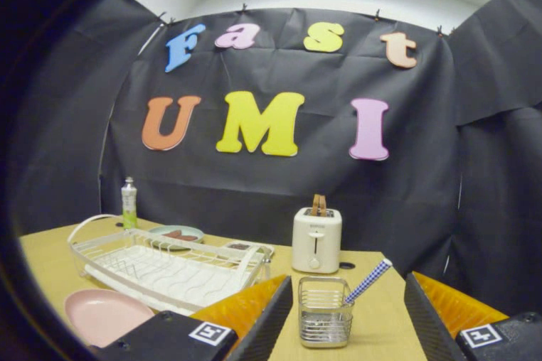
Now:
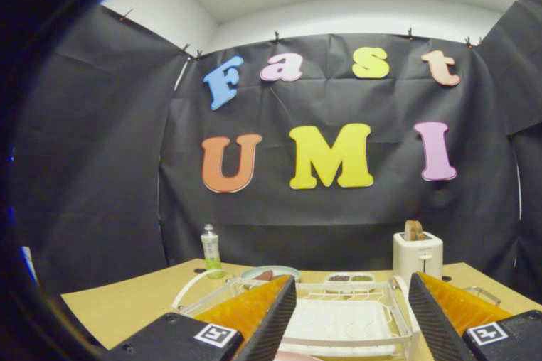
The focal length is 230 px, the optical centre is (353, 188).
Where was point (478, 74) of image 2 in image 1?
[440, 61]
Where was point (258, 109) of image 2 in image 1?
[205, 73]
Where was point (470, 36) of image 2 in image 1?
[443, 25]
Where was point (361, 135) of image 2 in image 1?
[294, 104]
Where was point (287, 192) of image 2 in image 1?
[213, 155]
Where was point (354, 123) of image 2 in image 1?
[289, 92]
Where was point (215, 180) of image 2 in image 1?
[151, 138]
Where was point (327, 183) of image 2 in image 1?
[251, 149]
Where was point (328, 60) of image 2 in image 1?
[283, 32]
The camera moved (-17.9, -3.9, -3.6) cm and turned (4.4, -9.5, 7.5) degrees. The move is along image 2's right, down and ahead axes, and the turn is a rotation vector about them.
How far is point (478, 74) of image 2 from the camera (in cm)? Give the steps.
Same point in image 1: (440, 61)
Lens distortion: too large to triangulate
Depth by eye ≈ 101.6 cm
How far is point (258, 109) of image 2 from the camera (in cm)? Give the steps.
Same point in image 1: (205, 73)
Lens distortion: too large to triangulate
Depth by eye ≈ 95.7 cm
